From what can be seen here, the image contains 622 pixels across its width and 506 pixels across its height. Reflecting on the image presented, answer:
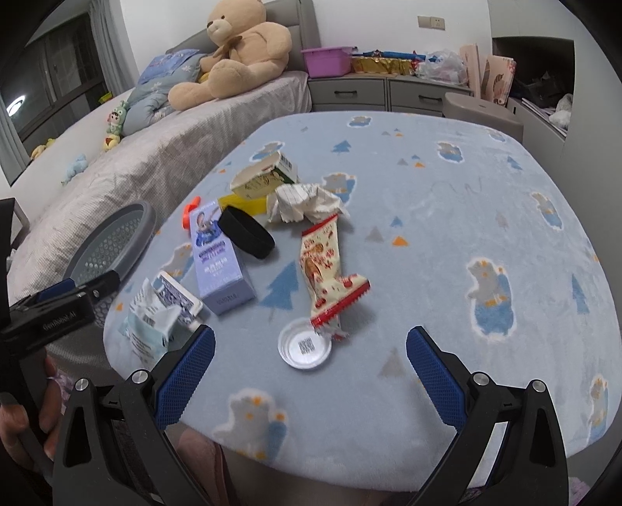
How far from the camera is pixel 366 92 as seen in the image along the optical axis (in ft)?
3.444

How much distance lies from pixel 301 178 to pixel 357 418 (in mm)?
310

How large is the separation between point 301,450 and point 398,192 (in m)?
0.293

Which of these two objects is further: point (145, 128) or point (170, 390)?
point (145, 128)

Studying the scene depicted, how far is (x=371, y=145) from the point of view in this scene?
382 mm

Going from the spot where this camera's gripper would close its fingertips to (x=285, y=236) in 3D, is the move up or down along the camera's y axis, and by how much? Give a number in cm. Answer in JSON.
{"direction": "up", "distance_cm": 6.4}

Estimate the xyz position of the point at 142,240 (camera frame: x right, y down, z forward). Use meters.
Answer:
(-0.249, -0.029, 0.287)

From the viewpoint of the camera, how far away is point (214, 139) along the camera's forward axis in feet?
2.301

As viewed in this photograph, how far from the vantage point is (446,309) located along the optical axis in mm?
176

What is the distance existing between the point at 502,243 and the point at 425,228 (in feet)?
0.326

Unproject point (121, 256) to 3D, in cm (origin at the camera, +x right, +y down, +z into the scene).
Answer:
(-26.7, -0.6, 25.7)

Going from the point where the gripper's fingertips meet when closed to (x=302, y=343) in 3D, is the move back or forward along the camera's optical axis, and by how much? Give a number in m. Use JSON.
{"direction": "forward", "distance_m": 0.051}

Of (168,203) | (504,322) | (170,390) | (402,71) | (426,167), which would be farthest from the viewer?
(402,71)

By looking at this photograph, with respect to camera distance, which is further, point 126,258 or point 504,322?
point 126,258

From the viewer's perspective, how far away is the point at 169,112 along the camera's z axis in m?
1.131

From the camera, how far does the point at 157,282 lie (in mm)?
250

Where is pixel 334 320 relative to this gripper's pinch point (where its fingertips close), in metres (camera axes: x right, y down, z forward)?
(0.015, 0.005, 0.032)

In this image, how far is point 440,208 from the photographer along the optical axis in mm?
255

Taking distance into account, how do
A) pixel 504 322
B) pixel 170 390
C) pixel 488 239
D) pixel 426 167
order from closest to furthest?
1. pixel 170 390
2. pixel 504 322
3. pixel 488 239
4. pixel 426 167

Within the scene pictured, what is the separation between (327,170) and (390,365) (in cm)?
28.5

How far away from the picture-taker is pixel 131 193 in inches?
19.19

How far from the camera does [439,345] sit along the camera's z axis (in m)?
0.159

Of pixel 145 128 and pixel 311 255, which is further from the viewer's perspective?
pixel 145 128

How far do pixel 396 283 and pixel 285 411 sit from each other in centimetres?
14.0

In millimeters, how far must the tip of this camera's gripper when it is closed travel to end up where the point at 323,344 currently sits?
56

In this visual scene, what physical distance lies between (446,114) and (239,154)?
67.6cm

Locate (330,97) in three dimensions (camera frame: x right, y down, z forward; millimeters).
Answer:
(109, -938, 1145)
